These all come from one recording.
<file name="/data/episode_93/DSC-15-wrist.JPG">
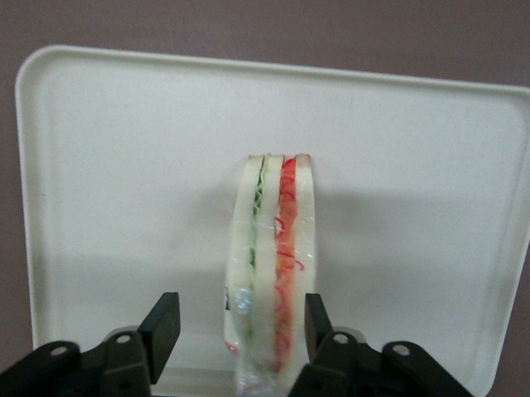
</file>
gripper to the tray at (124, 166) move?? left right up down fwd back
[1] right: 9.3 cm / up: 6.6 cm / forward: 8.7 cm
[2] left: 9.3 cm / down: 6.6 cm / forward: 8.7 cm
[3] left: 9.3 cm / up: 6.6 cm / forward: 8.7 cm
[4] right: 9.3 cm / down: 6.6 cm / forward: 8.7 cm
3

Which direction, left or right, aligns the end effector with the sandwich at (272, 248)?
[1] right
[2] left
1

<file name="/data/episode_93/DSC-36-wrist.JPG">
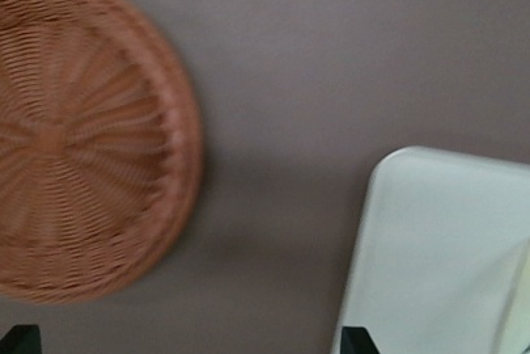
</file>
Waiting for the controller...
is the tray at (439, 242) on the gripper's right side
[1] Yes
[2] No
1

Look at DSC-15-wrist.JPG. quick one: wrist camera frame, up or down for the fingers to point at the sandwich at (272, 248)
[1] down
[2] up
2

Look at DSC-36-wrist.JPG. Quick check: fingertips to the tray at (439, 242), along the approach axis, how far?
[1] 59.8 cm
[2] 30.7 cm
2

